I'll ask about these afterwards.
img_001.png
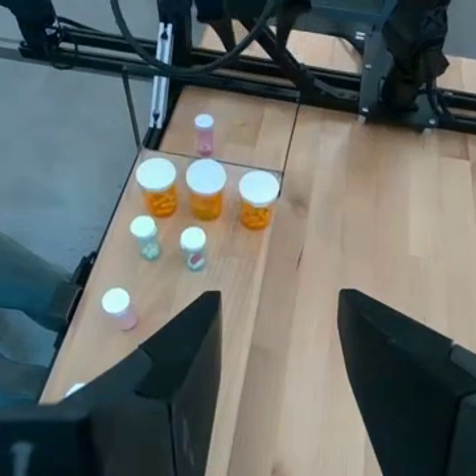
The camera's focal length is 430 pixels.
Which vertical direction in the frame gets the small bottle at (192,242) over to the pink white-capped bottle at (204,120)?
up
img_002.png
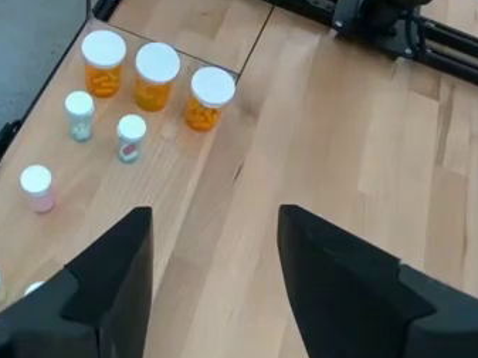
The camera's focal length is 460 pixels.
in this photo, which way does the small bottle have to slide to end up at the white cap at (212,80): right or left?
right
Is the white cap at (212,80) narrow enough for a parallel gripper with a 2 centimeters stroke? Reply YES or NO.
NO
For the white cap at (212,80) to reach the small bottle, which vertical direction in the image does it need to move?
down
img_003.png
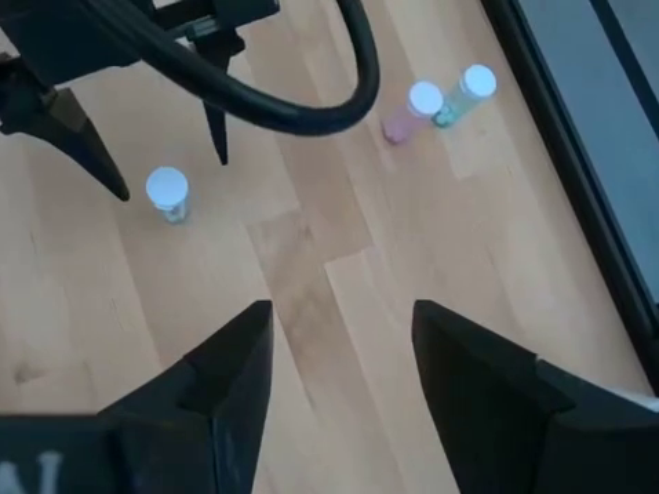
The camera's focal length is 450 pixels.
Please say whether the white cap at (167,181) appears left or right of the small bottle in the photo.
left
